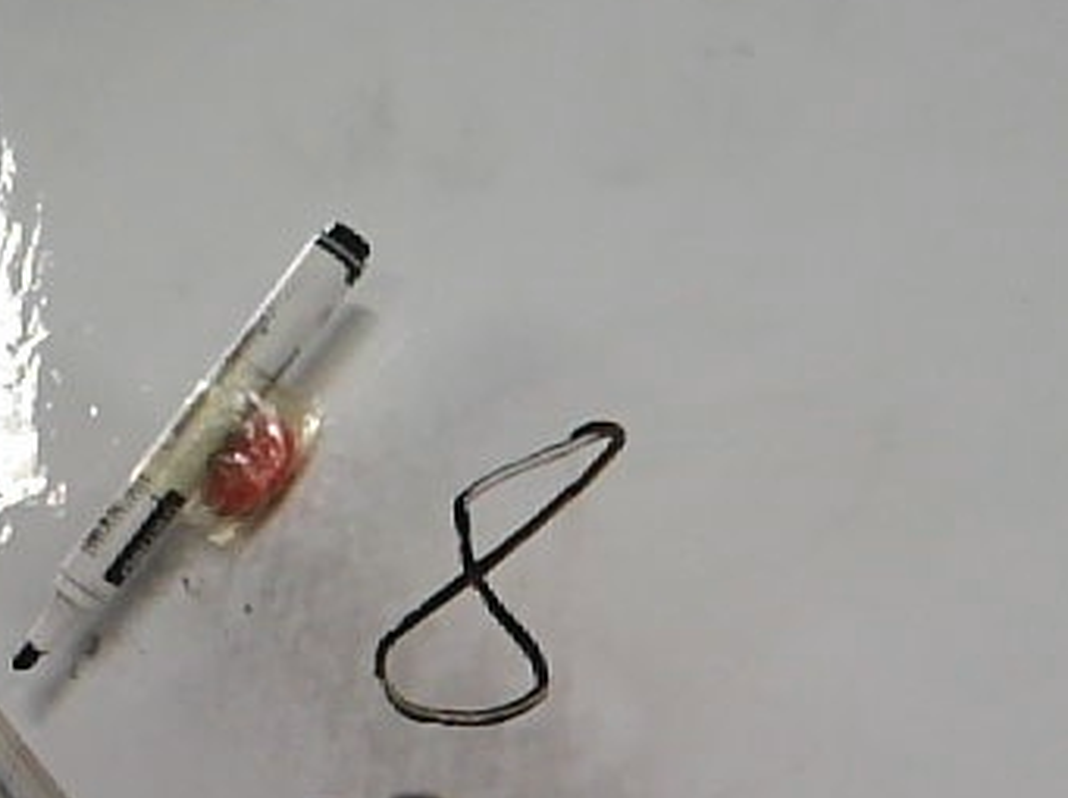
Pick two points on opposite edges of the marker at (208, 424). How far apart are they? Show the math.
Physical size ≈ 14.5 cm
Edge pixels: (22, 668), (355, 233)
Size in the image = √((355 - 22)² + (668 - 233)²) = 548 px
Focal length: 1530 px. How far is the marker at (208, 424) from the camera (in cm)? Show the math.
Depth = focal length · physical size / size in the image = 1530 · 14.5 / 548 = 40.5 cm
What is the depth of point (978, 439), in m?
0.29
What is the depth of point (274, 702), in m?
0.35
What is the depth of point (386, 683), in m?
0.34
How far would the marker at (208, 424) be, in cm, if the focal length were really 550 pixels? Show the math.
Depth = focal length · physical size / size in the image = 550 · 14.5 / 548 = 14.6 cm
